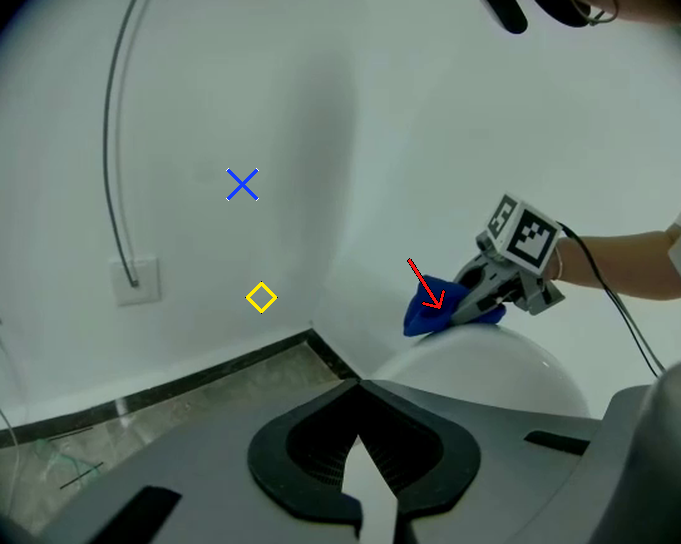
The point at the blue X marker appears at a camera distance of 13 inches.
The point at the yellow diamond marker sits 21 inches from the camera.
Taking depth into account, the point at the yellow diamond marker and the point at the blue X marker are 12 inches apart.
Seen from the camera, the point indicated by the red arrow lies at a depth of 10 inches.
